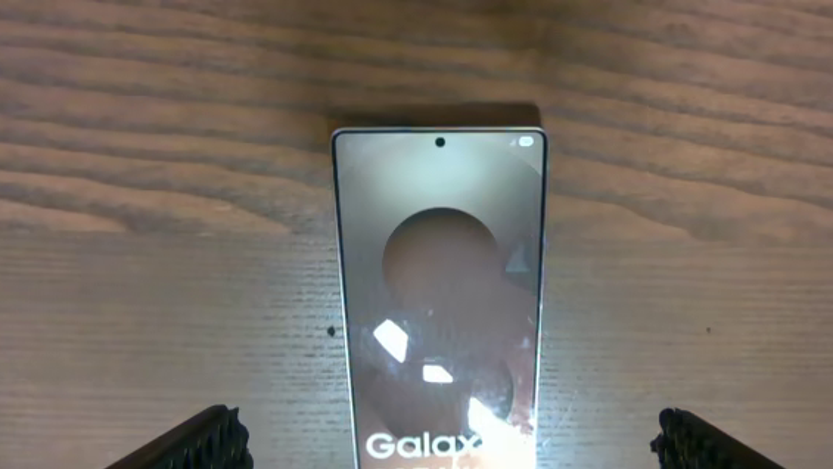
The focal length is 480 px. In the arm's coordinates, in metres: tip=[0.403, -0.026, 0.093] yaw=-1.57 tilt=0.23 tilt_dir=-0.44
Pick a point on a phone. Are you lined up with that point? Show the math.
Phone: pixel (435, 295)
Spot straight below the gripper: (436, 292)
Offset right in the image ≈ 0.000 m
Offset up in the image ≈ -0.001 m
Image right, in the arm's axes = (cos(yaw), sin(yaw)) = (cos(-1.57), sin(-1.57)) = (0.001, -1.000)
Image up, in the arm's axes = (-sin(yaw), cos(yaw)) = (1.000, 0.001)
Move = offset right · image right + offset up · image up = 0.000 · (0.001, -1.000) + (-0.001) · (1.000, 0.001) = (-0.001, 0.000) m
Target = tip + move = (0.403, -0.026) + (-0.001, 0.000) = (0.402, -0.026) m
Length of the move = √((-0.001)² + 0.000²) = 0.001 m
Lined up (within 0.02 m)? 0.001 < 0.02, so yes
